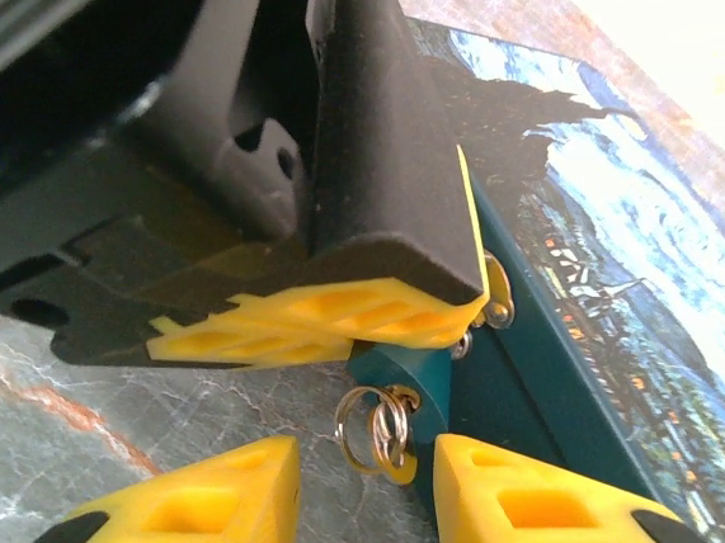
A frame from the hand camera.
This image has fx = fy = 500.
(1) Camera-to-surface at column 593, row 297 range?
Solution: Around 5.0 inches.
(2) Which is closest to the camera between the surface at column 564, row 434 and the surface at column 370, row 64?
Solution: The surface at column 370, row 64.
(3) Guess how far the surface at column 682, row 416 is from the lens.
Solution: Around 4.5 inches.
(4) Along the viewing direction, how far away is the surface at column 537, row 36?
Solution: Around 15.6 inches.
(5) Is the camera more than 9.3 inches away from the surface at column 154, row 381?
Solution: No.
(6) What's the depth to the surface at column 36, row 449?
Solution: Around 5.0 inches.
